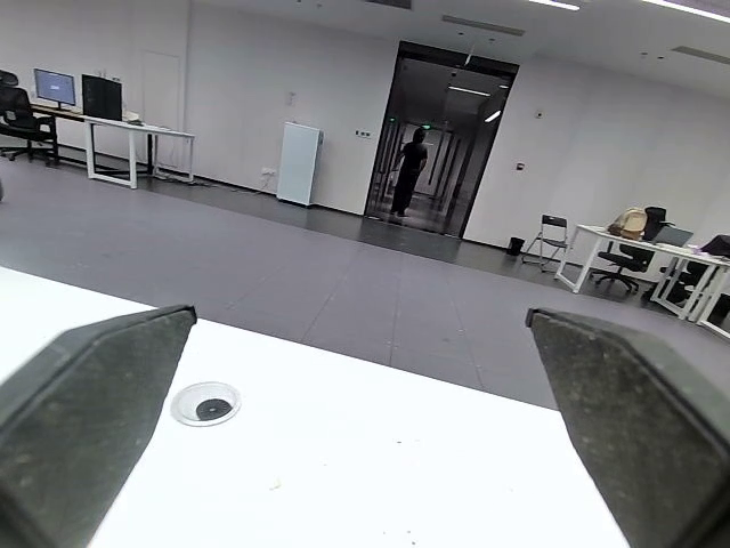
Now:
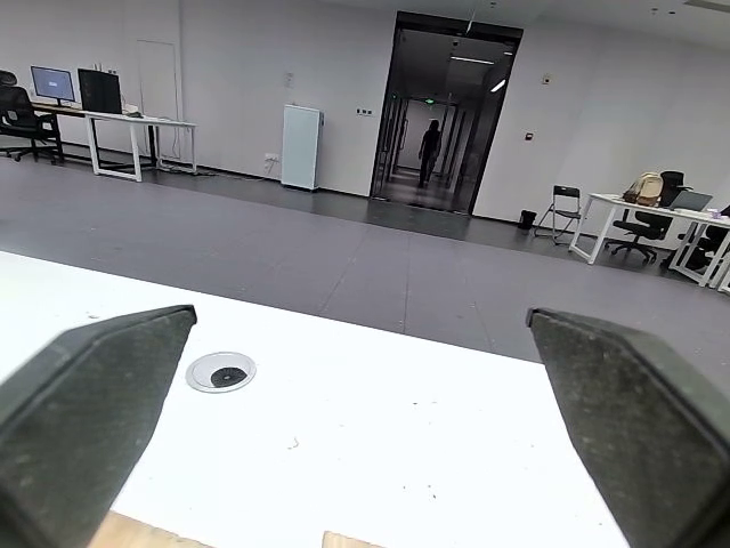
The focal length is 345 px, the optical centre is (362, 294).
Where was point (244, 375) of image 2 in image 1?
[230, 407]
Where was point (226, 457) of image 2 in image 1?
[207, 496]
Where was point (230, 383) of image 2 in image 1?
[216, 415]
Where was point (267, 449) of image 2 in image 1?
[248, 488]
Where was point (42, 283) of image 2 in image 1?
[31, 301]
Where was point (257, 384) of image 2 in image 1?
[242, 417]
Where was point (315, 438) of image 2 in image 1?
[297, 478]
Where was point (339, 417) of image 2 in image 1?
[322, 455]
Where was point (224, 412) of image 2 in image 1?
[207, 448]
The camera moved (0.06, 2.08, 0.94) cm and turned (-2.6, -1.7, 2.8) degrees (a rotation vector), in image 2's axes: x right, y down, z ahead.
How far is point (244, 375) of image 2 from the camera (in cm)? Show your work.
Match in image 1: (230, 407)
Lens distortion: small
With the camera's turn undone = (230, 407) rotated by (2.6, 1.7, -2.8) degrees = (248, 395)
Disparity in y = 395 - 375 = 20 px
Pixels from centre = 395 - 294 = 101 px
Depth = (focal length × move down - pixels from centre × move ahead) / disparity = (345 × 2.08 - 101 × 0.94) / 20 = (717.6 - 94.94) / 20 = 622.66 / 20 = 31.1 cm
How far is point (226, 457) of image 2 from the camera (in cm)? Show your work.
Match in image 1: (207, 496)
Lens distortion: small
With the camera's turn undone = (207, 496) rotated by (2.6, 1.7, -2.8) degrees = (232, 480)
Disparity in y = 480 - 457 = 23 px
Pixels from centre = 480 - 294 = 186 px
Depth = (focal length × move down - pixels from centre × move ahead) / disparity = (345 × 2.08 - 186 × 0.94) / 23 = (717.6 - 174.84) / 23 = 542.76 / 23 = 23.6 cm
